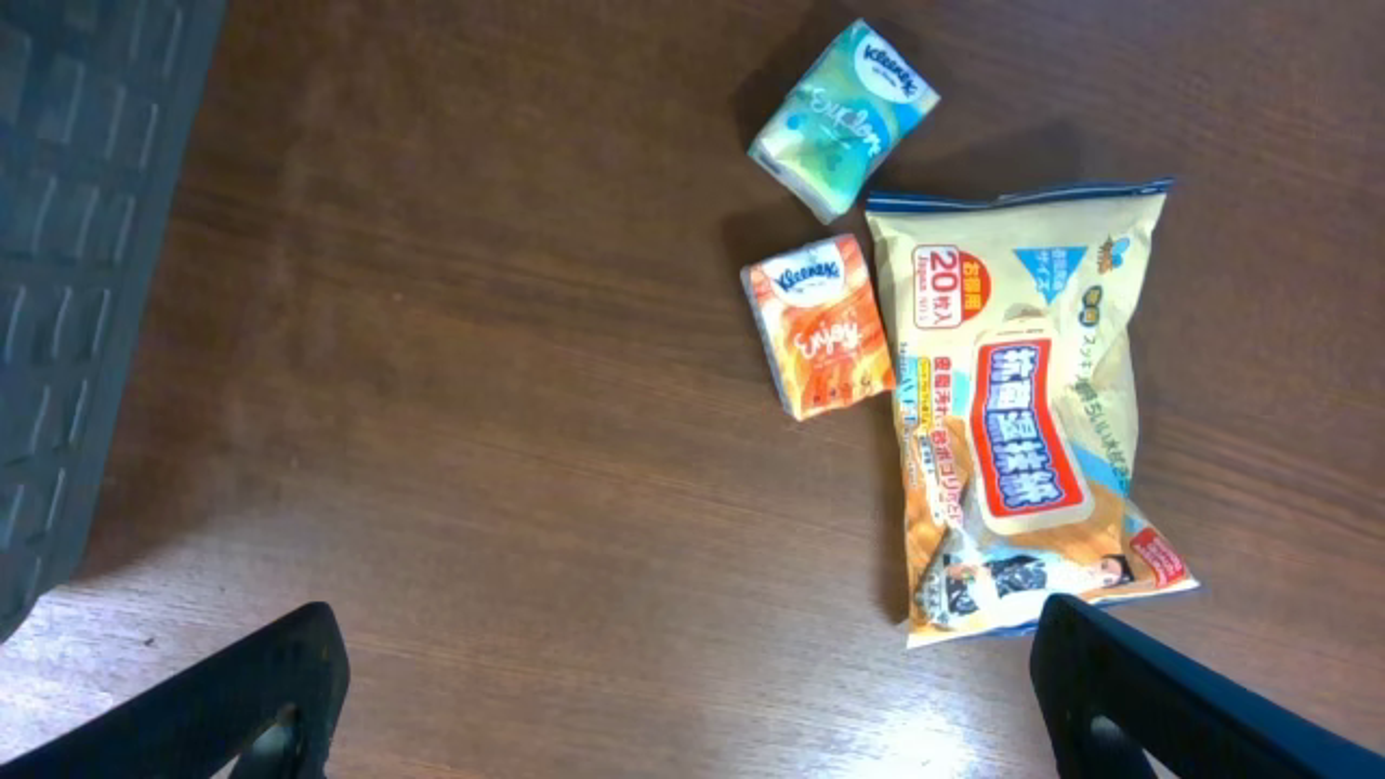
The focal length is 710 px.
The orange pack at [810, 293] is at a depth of 31.1 centimeters.
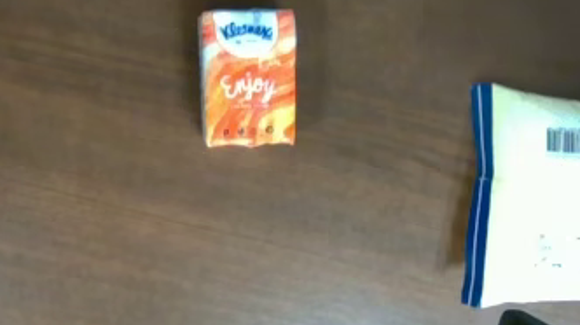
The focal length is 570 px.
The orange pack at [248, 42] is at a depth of 30.8 centimeters.
